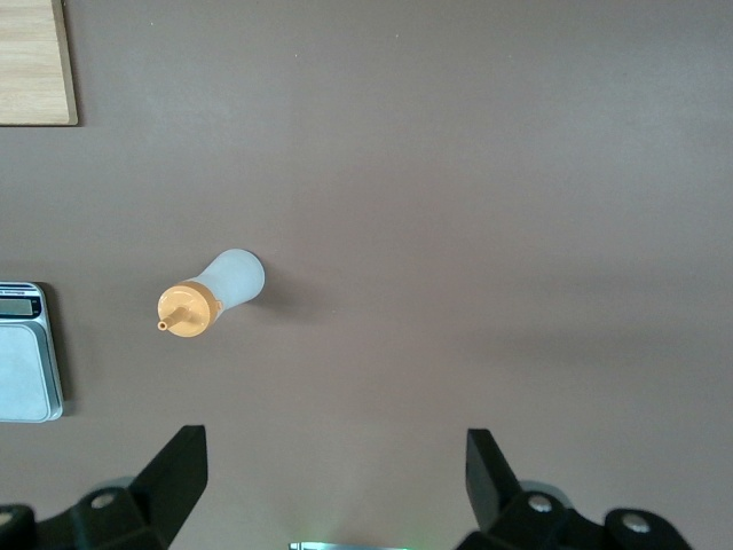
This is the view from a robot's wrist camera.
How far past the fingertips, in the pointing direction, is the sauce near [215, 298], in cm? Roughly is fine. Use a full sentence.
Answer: Measured along the approach axis, the fingertips are short of the sauce near [215, 298] by 28 cm.
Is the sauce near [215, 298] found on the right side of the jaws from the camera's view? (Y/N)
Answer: N
